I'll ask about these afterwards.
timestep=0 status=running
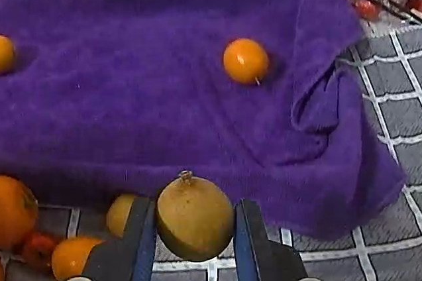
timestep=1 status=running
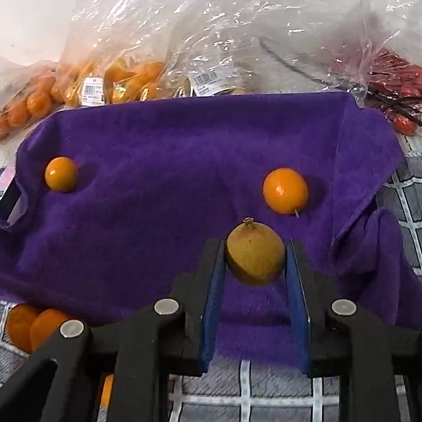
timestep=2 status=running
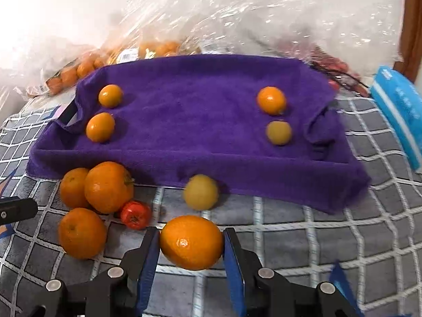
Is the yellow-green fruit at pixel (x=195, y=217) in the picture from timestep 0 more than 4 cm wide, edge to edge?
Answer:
no
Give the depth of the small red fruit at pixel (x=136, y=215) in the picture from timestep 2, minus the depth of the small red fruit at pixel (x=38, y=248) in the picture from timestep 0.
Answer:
-5.3 cm
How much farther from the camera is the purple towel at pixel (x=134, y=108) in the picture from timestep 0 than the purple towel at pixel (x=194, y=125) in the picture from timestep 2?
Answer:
6.7 cm
